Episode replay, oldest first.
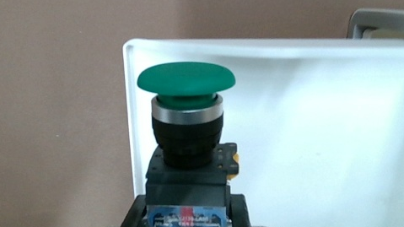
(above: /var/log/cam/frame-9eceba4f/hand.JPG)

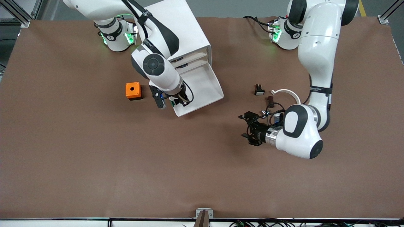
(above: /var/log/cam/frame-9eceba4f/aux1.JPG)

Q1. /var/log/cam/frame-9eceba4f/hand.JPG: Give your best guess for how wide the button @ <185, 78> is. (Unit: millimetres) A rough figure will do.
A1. about 36 mm

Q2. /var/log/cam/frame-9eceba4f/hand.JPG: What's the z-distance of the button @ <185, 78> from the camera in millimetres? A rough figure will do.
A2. about 125 mm

